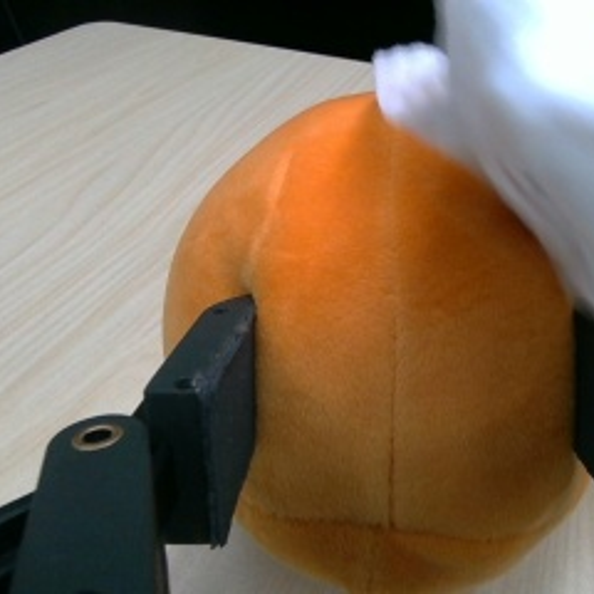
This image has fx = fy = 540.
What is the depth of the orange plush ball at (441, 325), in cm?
8.8
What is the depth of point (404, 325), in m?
0.083
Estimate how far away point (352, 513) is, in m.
0.088
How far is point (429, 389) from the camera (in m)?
0.083
